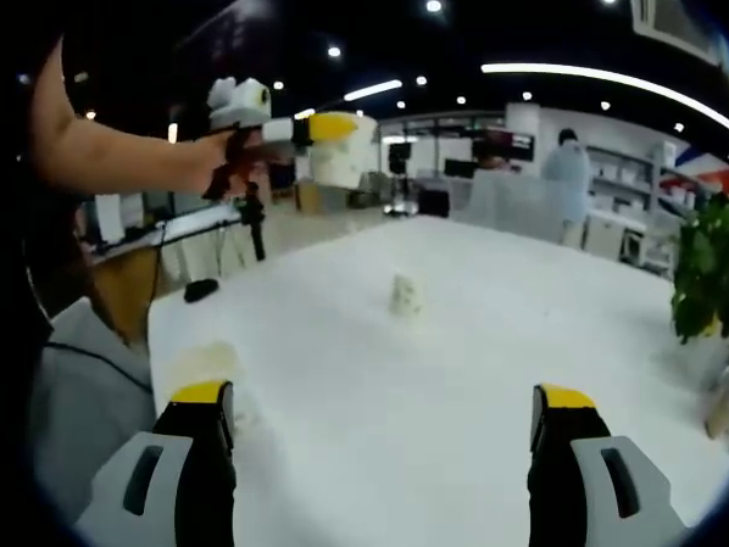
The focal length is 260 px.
Along the camera's viewing axis, the point at (360, 274) is 61.2cm out.
Along the camera's viewing axis, the point at (507, 431) is 20.8cm out.
Along the camera's viewing axis, the point at (401, 74) is 359.2cm out.
Along the camera's viewing axis, the point at (232, 121) is 23.4cm out.
Along the camera's viewing axis, the point at (323, 414) is 25.7cm out.
Along the camera's viewing axis, the point at (254, 168) is 28.6cm out.
From the point at (334, 311) to the point at (507, 431) it is 34.6cm.
